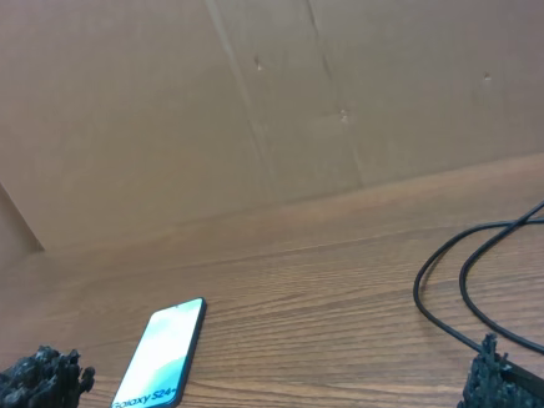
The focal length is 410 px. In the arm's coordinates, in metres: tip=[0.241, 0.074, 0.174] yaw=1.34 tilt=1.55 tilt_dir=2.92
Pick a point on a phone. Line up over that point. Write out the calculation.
Phone: at (149, 393)
Going straight down, the gripper lands: below the picture
Gap right in the picture ~ -0.197 m
Gap up in the picture ~ 0.202 m
Picture right, in the arm's axes = (cos(yaw), sin(yaw)) = (cos(1.34), sin(1.34)) = (0.229, 0.973)
Picture up, in the arm's axes = (-sin(yaw), cos(yaw)) = (-0.973, 0.229)
Move = gap right * picture right + gap up * picture up = -0.197 * (0.229, 0.973) + 0.202 * (-0.973, 0.229) = (-0.242, -0.145) m
Goal = tip + move = (0.241, 0.074) + (-0.242, -0.145) = (-0.001, -0.071) m
Length of the move = sqrt((-0.242)**2 + (-0.145)**2) = 0.282 m
Lined up before the move (within 0.02 m)? 0.282 >= 0.02, so no
